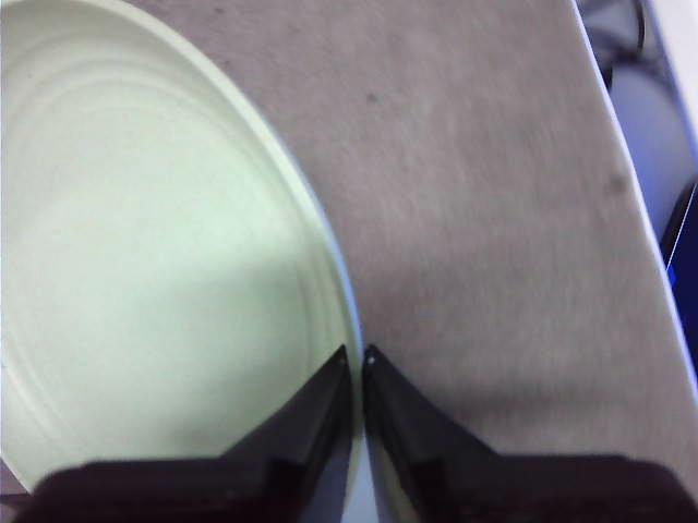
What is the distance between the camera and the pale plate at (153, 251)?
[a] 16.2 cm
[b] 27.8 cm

a

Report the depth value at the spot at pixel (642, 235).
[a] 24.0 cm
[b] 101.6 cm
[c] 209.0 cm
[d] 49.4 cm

a

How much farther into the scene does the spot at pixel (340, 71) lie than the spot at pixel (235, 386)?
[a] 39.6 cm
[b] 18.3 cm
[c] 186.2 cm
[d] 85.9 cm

b

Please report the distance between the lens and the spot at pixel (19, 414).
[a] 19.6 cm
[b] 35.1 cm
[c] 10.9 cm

a

